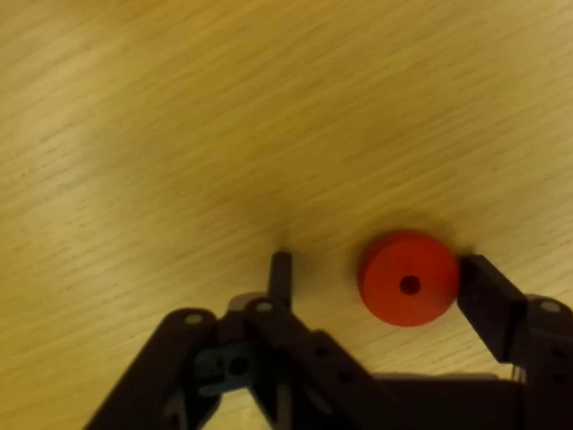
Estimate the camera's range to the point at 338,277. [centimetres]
About 16.7 cm.
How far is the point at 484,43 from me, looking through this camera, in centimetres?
About 14.0 cm.
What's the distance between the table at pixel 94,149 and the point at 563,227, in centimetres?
About 17.1 cm.
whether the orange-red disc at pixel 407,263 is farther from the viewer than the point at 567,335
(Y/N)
Y.
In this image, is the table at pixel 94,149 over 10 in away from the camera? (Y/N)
N.
